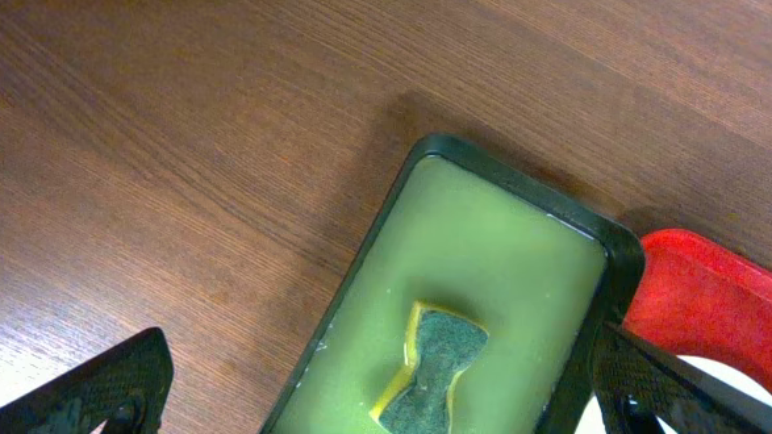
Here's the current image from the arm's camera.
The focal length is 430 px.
What is the lateral distance, with direction, from the gripper tips to the sponge?
Probably 4.5 centimetres right.
I'd like the distance from the camera to the sponge.
Roughly 30.5 centimetres from the viewpoint.
Is the separation between the dark green tray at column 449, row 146 and the tool tip below 46 centimetres? (yes/no)
yes
